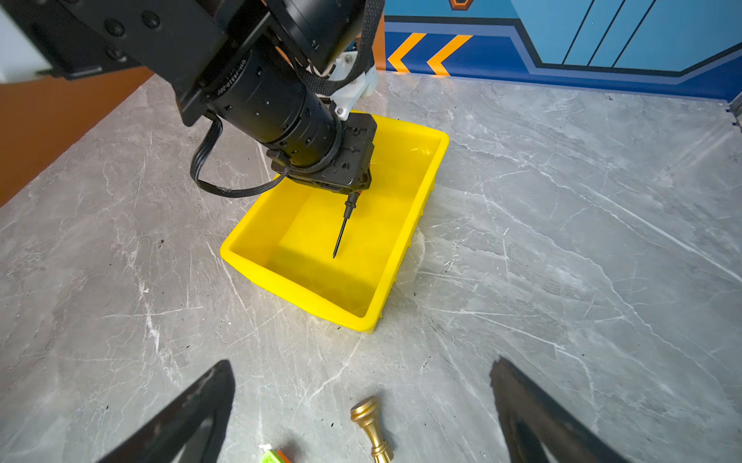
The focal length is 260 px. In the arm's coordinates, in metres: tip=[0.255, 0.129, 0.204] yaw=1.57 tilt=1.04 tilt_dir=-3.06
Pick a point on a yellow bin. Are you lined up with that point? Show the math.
Yellow bin: at (279, 246)
Spot straight below the gripper: (386, 389)
Error right in the image ≈ -0.134 m
Error up in the image ≈ 0.156 m
Image right, in the arm's axes = (cos(yaw), sin(yaw)) = (cos(1.57), sin(1.57)) = (0.001, 1.000)
Image up, in the arm's axes = (-sin(yaw), cos(yaw)) = (-1.000, 0.001)
Move = error right × image right + error up × image up = -0.134 × (0.001, 1.000) + 0.156 × (-1.000, 0.001) = (-0.156, -0.134) m
Goal = tip + move = (0.255, 0.129) + (-0.156, -0.134) = (0.099, -0.005) m
Length of the move = √((-0.156)² + (-0.134)²) = 0.206 m
Lined up (within 0.02 m)? 0.206 ≥ 0.02, so no
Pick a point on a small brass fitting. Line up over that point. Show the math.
Small brass fitting: at (364, 413)
Spot straight below the gripper: (386, 389)
Error right in the image ≈ -0.019 m
Error up in the image ≈ -0.017 m
Image right, in the arm's axes = (cos(yaw), sin(yaw)) = (cos(1.57), sin(1.57)) = (0.001, 1.000)
Image up, in the arm's axes = (-sin(yaw), cos(yaw)) = (-1.000, 0.001)
Move = error right × image right + error up × image up = -0.019 × (0.001, 1.000) + (-0.017) × (-1.000, 0.001) = (0.017, -0.019) m
Goal = tip + move = (0.255, 0.129) + (0.017, -0.019) = (0.272, 0.110) m
Length of the move = √(0.017² + (-0.019)²) = 0.025 m
Lined up before the move (within 0.02 m)? 0.025 ≥ 0.02, so no
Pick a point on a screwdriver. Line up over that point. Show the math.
Screwdriver: at (349, 203)
Spot straight below the gripper: (386, 389)
Error right in the image ≈ -0.029 m
Error up in the image ≈ 0.168 m
Image right, in the arm's axes = (cos(yaw), sin(yaw)) = (cos(1.57), sin(1.57)) = (0.001, 1.000)
Image up, in the arm's axes = (-sin(yaw), cos(yaw)) = (-1.000, 0.001)
Move = error right × image right + error up × image up = -0.029 × (0.001, 1.000) + 0.168 × (-1.000, 0.001) = (-0.168, -0.029) m
Goal = tip + move = (0.255, 0.129) + (-0.168, -0.029) = (0.087, 0.100) m
Length of the move = √((-0.168)² + (-0.029)²) = 0.170 m
Lined up before the move (within 0.02 m)? 0.170 ≥ 0.02, so no
